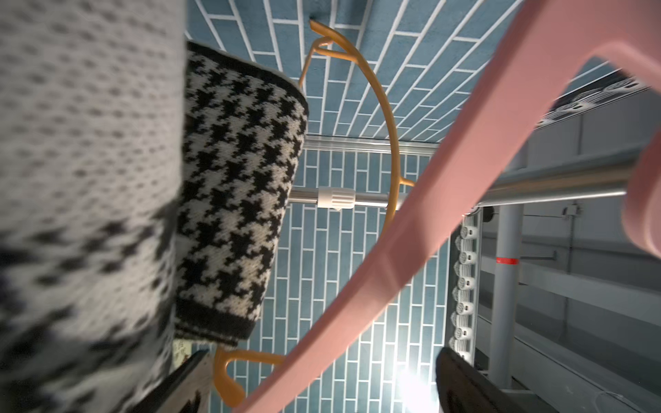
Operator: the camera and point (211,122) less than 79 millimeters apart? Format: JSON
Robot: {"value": false}
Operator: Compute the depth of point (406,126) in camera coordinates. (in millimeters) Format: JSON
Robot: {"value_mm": 591}
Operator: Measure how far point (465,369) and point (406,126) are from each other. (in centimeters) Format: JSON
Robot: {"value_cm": 59.5}
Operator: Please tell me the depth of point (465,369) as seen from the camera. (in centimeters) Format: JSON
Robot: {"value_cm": 8.0}
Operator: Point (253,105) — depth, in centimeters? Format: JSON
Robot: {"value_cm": 14.1}
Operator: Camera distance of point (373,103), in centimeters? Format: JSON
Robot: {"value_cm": 48.4}
